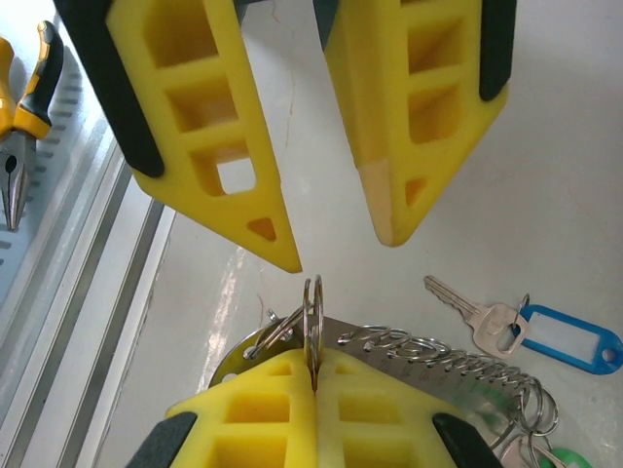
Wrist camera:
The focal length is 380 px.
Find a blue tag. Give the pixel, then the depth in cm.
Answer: 569,343, 18.1cm
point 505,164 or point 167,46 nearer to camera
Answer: point 167,46
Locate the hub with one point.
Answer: not in frame
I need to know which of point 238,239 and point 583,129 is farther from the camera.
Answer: point 583,129
